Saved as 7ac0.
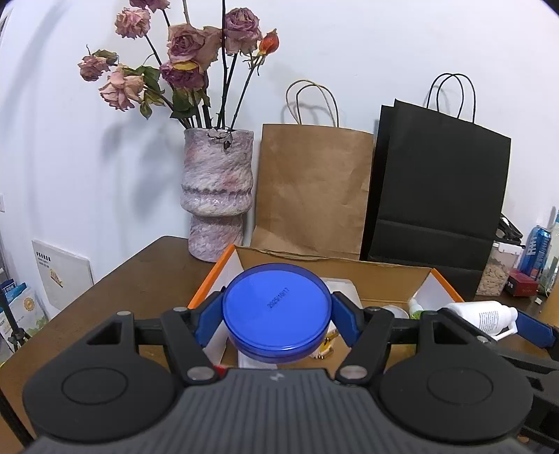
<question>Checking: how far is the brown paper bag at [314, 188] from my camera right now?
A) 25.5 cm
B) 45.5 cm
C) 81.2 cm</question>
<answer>B) 45.5 cm</answer>
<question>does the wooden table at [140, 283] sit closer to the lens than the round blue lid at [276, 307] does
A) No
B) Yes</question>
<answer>A) No</answer>
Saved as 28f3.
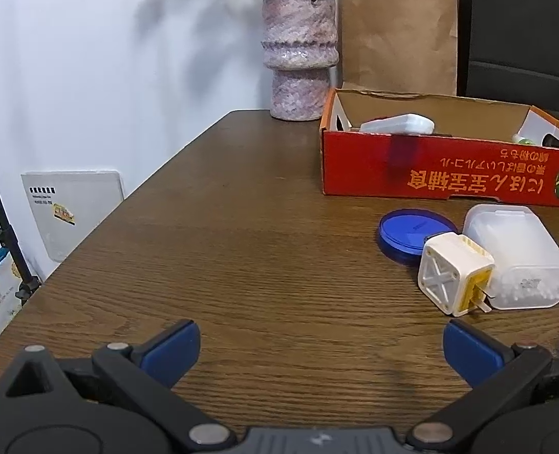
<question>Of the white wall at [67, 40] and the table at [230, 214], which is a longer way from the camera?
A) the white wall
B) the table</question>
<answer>A) the white wall</answer>
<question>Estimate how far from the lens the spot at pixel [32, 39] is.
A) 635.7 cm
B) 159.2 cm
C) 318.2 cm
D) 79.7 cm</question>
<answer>D) 79.7 cm</answer>
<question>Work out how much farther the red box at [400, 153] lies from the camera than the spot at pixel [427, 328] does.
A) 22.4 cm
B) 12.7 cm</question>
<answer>B) 12.7 cm</answer>
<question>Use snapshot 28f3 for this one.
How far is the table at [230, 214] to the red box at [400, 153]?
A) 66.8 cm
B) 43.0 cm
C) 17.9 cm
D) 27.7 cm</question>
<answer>C) 17.9 cm</answer>
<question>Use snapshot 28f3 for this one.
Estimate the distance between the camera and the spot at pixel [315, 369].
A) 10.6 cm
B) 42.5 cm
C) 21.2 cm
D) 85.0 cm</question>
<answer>C) 21.2 cm</answer>
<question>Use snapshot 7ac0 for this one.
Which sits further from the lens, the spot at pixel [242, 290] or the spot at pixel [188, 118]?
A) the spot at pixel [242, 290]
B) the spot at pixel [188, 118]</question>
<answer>B) the spot at pixel [188, 118]</answer>
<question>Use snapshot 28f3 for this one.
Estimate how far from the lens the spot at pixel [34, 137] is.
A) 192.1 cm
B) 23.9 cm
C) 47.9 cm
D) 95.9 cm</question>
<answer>D) 95.9 cm</answer>
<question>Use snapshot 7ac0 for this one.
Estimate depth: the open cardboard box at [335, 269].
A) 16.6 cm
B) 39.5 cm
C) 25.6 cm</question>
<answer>B) 39.5 cm</answer>
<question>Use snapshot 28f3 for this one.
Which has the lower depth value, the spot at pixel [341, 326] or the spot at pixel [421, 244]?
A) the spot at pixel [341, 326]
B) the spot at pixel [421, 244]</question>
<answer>A) the spot at pixel [341, 326]</answer>
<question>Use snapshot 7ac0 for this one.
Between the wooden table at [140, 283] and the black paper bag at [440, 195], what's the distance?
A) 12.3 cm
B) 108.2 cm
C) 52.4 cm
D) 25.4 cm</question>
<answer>C) 52.4 cm</answer>
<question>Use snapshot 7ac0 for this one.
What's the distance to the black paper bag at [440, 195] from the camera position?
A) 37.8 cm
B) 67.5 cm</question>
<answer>A) 37.8 cm</answer>
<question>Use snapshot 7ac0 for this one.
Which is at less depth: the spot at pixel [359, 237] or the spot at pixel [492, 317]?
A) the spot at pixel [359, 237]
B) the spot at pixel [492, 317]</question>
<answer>B) the spot at pixel [492, 317]</answer>
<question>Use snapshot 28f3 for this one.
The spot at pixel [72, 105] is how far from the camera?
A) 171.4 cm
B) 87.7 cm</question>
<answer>B) 87.7 cm</answer>
